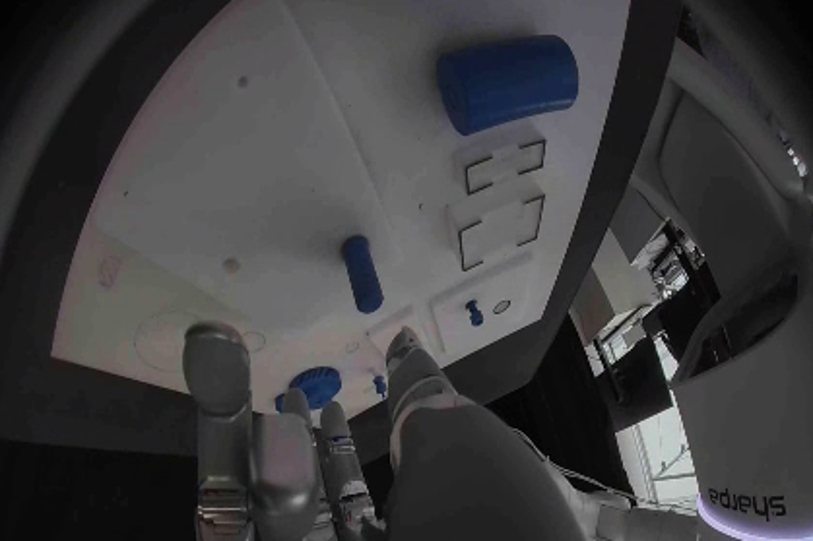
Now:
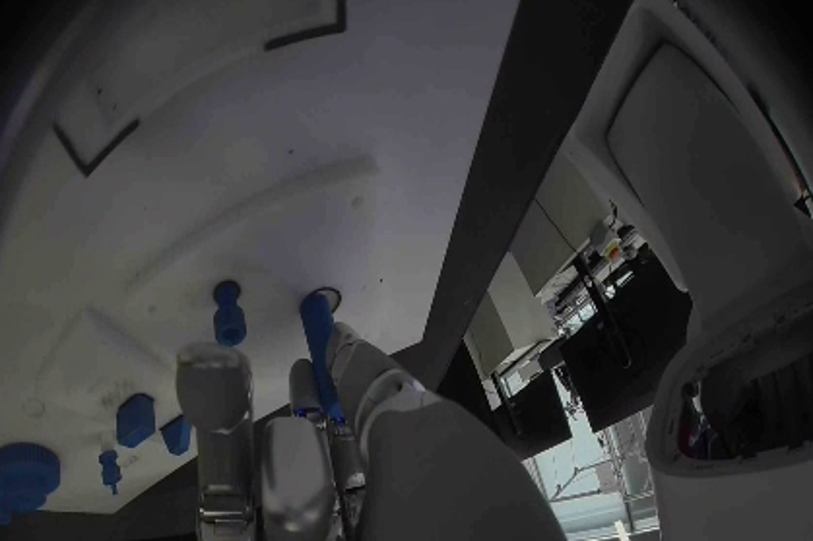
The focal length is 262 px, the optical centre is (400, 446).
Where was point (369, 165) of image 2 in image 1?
[529, 254]
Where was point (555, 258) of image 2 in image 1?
[648, 228]
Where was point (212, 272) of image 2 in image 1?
[469, 295]
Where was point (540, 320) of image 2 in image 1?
[639, 286]
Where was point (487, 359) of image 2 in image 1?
[590, 326]
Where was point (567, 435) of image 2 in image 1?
[669, 404]
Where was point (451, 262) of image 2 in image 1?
[559, 278]
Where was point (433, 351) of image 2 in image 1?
[545, 327]
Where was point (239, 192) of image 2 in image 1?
[486, 269]
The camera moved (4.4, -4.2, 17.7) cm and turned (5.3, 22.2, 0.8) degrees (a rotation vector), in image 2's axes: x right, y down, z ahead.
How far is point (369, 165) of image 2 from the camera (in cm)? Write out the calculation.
In image 1: (529, 254)
Lens distortion: too large to triangulate
Depth ≈ 8.0 cm
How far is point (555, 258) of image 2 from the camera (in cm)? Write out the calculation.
In image 1: (648, 228)
Lens distortion: too large to triangulate
Depth ≈ 76.5 cm
